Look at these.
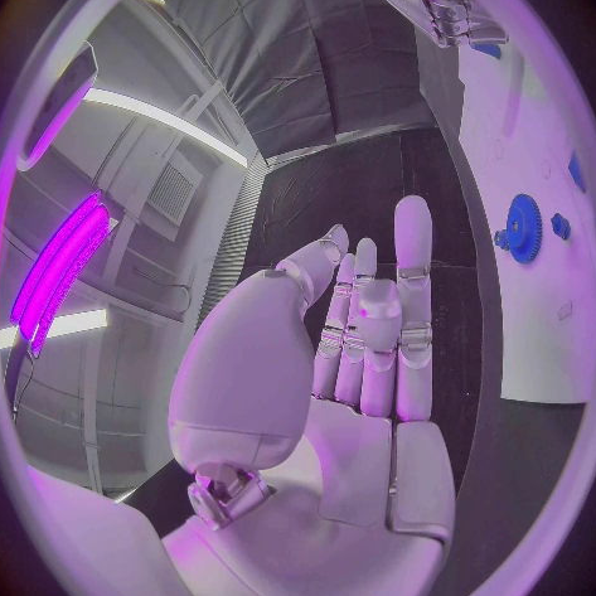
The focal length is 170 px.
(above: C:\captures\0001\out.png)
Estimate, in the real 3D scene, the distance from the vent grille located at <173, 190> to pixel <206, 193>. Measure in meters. 0.42m.
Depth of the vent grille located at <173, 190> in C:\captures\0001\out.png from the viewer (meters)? 1.43m.
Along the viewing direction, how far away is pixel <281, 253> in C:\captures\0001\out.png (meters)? 1.03m.
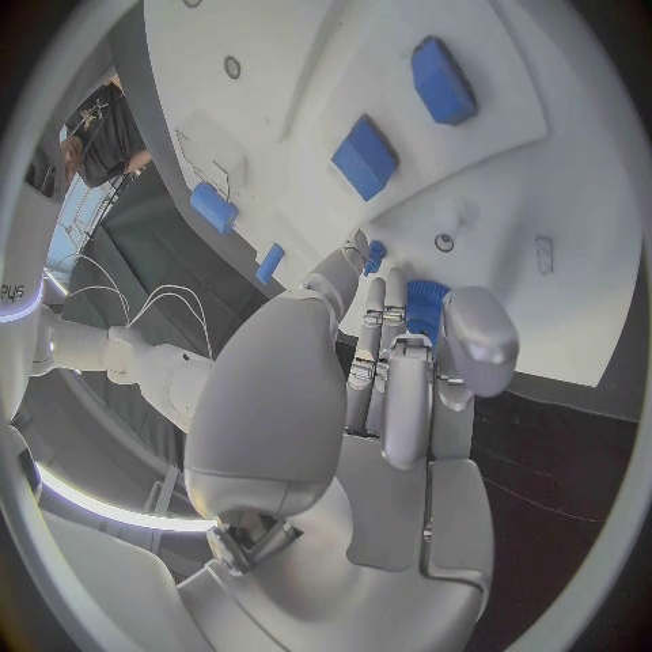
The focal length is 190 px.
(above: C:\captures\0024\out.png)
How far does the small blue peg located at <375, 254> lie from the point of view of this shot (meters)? 0.12m.
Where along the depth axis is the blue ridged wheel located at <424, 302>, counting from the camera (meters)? 0.12m.
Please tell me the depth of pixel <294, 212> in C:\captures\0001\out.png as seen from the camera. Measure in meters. 1.05m.
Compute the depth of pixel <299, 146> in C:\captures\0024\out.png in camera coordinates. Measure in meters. 0.09m.
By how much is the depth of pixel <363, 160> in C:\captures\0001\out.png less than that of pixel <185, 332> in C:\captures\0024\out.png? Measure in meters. 0.15m.
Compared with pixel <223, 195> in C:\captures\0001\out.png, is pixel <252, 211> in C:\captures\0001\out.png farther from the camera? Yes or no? No.
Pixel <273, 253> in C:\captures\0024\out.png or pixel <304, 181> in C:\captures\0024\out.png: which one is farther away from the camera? Pixel <273, 253> in C:\captures\0024\out.png.
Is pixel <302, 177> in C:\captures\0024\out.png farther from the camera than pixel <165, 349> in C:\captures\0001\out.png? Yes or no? No.
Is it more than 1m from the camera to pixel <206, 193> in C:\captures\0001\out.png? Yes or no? Yes.
